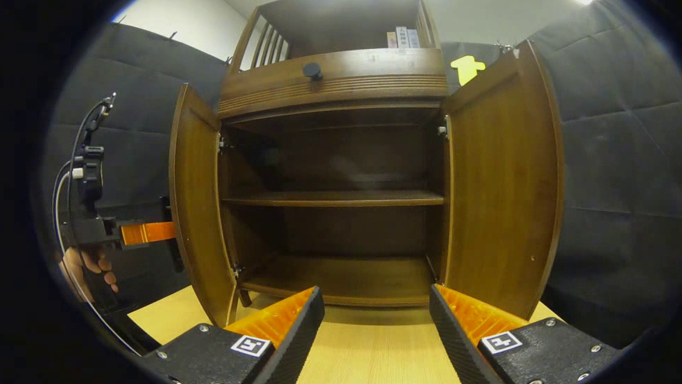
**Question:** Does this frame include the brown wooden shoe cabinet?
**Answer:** yes

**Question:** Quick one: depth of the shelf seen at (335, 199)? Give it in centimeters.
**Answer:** around 46 cm

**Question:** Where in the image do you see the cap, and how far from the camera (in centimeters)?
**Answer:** not found

